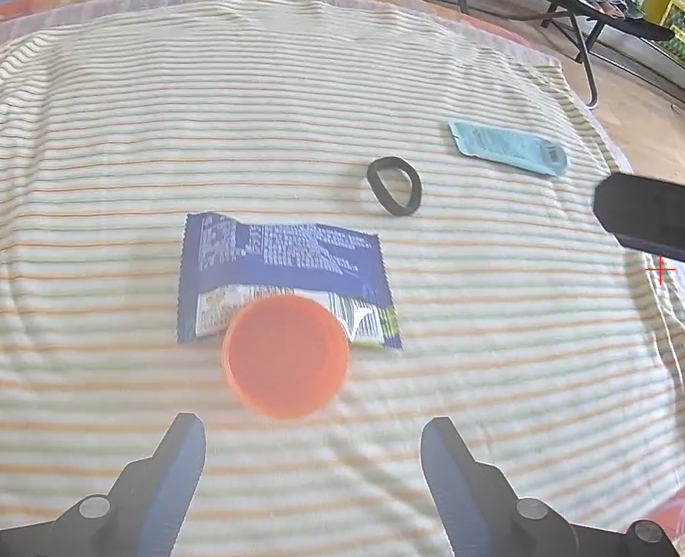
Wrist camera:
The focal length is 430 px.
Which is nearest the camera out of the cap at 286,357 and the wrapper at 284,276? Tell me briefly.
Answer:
The closer one is the cap.
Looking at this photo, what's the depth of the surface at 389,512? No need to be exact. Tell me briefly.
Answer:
It's roughly 16 cm from the lens.
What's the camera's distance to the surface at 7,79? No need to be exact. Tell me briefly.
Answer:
The depth is 23 cm.
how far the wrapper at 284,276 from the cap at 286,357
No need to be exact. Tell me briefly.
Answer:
Around 4 cm.
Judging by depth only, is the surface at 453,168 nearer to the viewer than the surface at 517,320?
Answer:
No.
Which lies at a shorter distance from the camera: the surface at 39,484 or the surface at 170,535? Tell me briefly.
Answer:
The surface at 170,535.
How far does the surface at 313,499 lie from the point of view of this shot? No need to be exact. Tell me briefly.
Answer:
The depth is 15 cm.
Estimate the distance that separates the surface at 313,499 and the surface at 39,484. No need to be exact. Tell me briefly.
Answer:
I get 11 cm.
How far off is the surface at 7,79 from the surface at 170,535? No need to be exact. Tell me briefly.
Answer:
35 cm or so.
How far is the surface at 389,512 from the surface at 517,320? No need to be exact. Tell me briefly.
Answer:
It comes to 12 cm.
